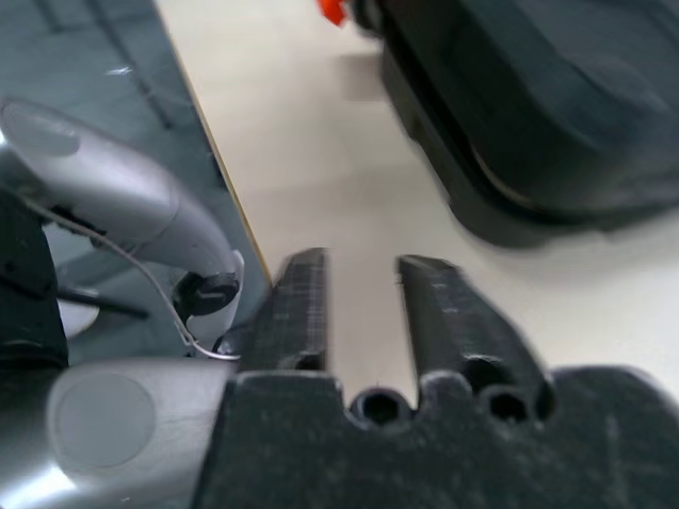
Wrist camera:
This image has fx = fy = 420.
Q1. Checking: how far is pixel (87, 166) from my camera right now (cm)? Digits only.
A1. 37.5

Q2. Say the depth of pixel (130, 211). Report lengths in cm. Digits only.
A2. 42.0

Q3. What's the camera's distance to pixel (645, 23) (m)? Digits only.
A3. 0.161

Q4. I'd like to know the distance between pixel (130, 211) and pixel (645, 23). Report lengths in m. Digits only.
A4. 0.422

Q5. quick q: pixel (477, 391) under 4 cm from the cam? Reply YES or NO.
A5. NO

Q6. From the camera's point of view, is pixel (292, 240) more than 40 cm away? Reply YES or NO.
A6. NO

